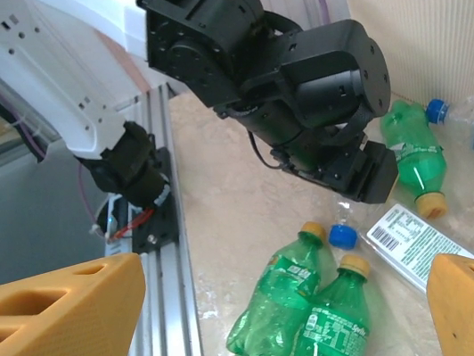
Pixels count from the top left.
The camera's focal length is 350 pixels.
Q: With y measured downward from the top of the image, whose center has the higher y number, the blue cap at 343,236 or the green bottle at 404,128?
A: the blue cap
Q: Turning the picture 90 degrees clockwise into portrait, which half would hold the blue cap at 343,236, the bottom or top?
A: bottom
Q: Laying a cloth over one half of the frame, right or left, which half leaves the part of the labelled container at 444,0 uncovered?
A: left
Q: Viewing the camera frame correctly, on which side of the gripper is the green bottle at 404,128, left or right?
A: right
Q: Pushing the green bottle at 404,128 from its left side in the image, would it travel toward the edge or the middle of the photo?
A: the edge
